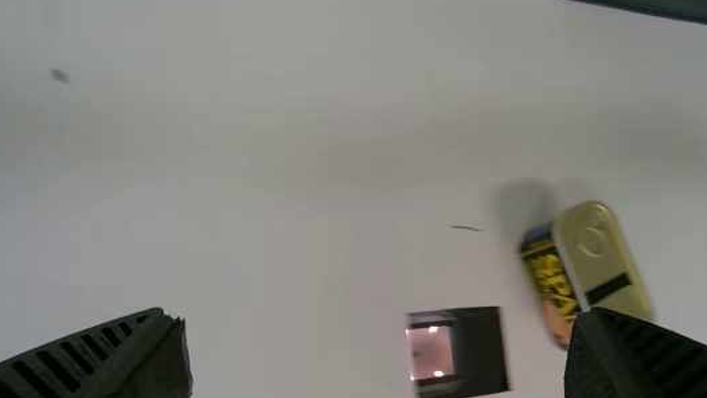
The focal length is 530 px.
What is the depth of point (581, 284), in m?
0.341
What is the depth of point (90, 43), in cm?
29.9
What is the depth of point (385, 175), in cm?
35.5
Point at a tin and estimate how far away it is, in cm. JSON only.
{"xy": [602, 269], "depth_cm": 34.5}
